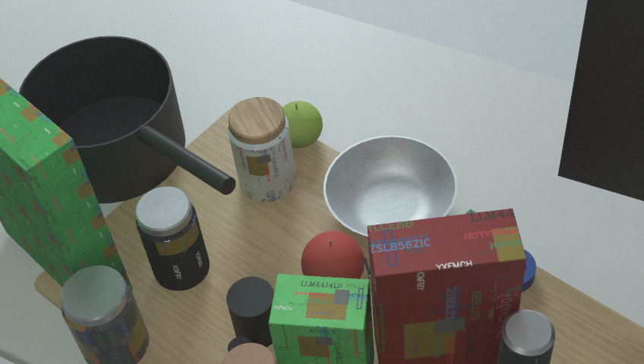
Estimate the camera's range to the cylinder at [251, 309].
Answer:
around 112 centimeters
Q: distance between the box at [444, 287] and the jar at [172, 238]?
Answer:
around 33 centimeters
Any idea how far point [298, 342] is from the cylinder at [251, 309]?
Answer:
around 11 centimeters
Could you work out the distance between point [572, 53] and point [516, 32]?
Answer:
around 16 centimeters
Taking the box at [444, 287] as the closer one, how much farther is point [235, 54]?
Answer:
around 50 centimeters
